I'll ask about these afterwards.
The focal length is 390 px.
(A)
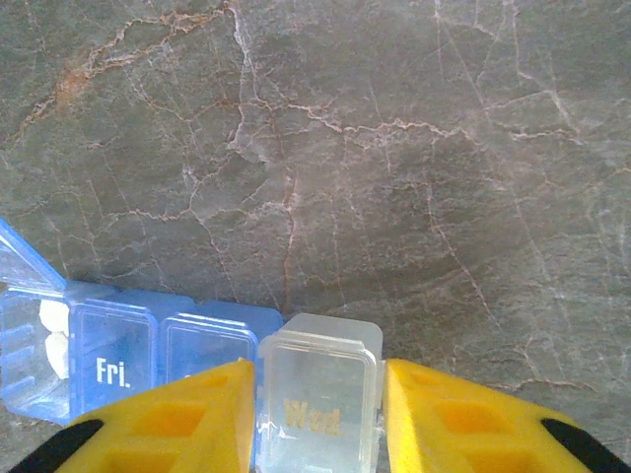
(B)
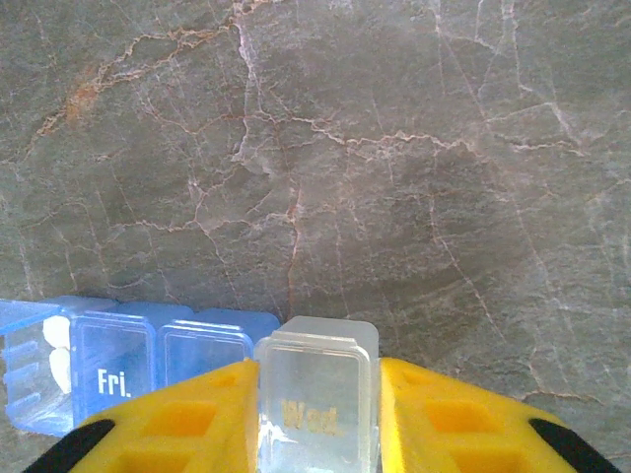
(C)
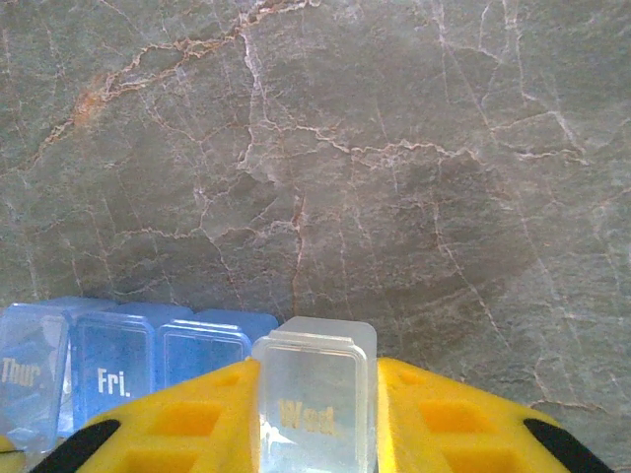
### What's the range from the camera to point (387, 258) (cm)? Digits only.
10.6

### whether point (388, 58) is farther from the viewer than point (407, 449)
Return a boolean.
true

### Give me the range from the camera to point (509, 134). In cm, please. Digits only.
9.5

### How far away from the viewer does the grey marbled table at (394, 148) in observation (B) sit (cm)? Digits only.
10.2

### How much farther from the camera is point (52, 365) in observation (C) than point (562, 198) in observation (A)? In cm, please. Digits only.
2.1

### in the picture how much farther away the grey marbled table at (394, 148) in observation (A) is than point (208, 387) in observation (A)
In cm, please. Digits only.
2.7

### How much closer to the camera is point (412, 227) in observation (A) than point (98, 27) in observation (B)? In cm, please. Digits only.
2.2

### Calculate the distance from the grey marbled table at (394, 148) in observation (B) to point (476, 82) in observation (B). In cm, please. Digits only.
2.5

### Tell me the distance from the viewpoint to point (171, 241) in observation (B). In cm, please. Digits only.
12.4

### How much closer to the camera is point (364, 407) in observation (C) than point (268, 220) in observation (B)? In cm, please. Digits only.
2.5

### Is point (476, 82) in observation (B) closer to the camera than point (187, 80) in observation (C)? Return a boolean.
true

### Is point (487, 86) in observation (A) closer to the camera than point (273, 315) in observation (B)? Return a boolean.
true

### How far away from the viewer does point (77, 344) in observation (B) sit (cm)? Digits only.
11.1

